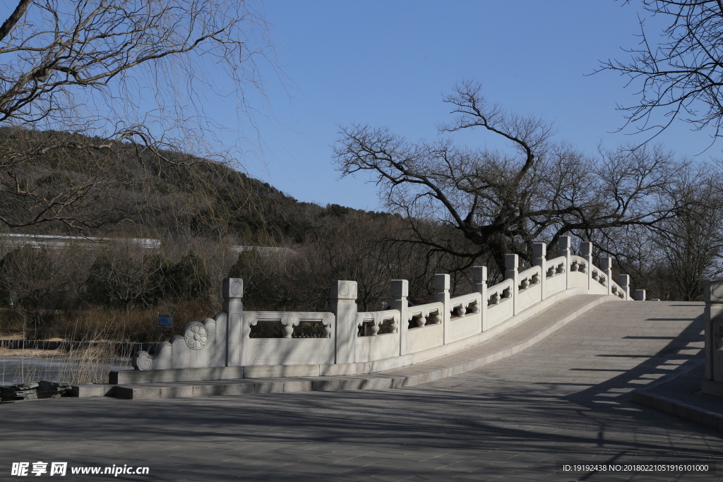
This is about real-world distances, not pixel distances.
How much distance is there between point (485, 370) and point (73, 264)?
2500 cm

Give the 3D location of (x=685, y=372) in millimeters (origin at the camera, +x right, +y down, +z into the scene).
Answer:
(5752, 2341, 11750)

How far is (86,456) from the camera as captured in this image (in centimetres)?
549

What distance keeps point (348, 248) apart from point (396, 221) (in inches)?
146

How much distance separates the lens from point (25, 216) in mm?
7461

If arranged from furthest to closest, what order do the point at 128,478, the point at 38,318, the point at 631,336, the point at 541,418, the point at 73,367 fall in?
the point at 38,318 > the point at 631,336 > the point at 73,367 > the point at 541,418 > the point at 128,478

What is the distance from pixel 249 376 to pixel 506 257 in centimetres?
891

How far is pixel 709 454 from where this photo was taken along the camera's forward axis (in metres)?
6.31

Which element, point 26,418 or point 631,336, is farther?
point 631,336

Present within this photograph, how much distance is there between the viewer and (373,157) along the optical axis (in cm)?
2345

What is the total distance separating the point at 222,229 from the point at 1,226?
8.47 ft

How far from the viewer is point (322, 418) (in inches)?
310

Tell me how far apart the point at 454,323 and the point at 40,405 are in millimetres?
8534

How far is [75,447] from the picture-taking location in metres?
5.82

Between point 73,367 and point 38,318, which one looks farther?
point 38,318

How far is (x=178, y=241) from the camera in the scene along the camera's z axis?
74.5ft

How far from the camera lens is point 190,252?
85.6 ft

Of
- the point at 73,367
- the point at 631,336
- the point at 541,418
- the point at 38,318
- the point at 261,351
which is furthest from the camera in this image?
the point at 38,318

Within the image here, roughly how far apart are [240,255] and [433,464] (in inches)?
878

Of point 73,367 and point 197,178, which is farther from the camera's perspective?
point 73,367

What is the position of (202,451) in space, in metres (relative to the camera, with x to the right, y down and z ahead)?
(-1.41, 1.86, 5.86)

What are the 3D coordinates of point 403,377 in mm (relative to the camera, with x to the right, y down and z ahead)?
(712, 2308, 11227)

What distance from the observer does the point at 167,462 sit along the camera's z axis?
5.41 meters
